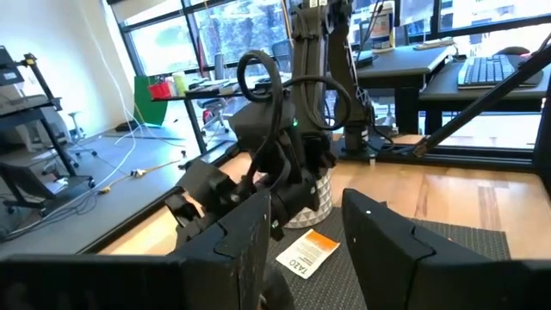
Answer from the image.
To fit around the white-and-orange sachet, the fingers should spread 0.082m.
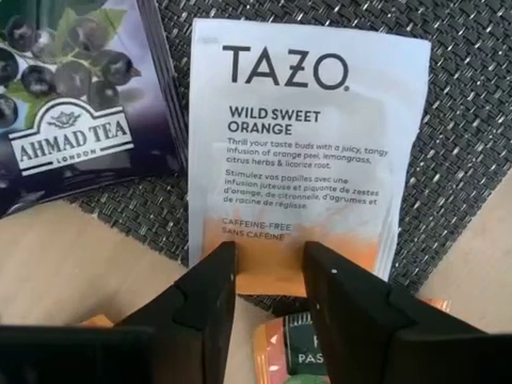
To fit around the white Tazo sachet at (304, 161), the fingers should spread 0.069m.
